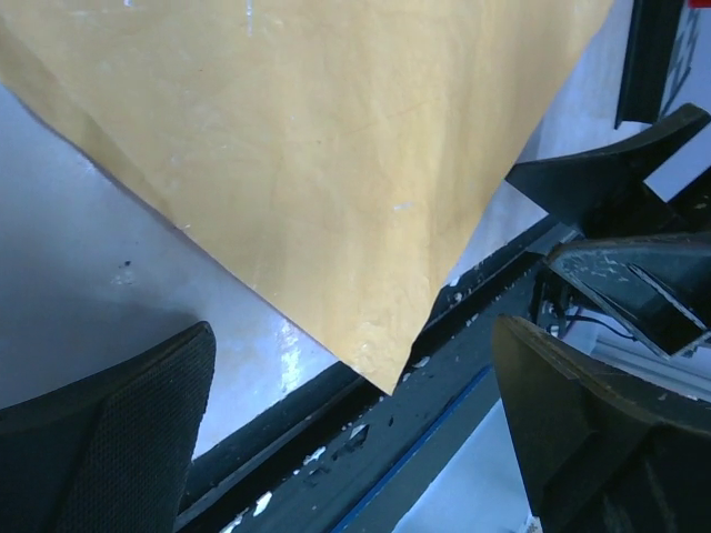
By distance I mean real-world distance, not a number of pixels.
the point at (457,352) ↔ the point at (121,120) distance ... 10 inches
closest between the point at (57,330) and the point at (457,352) ... The point at (57,330)
the point at (121,120) camera distance ... 4 inches
the point at (207,33) depth from viewpoint ... 5 inches
closer: the point at (644,274) or the point at (50,197) ... The point at (50,197)
lens-to-point at (648,421) distance ... 3 inches
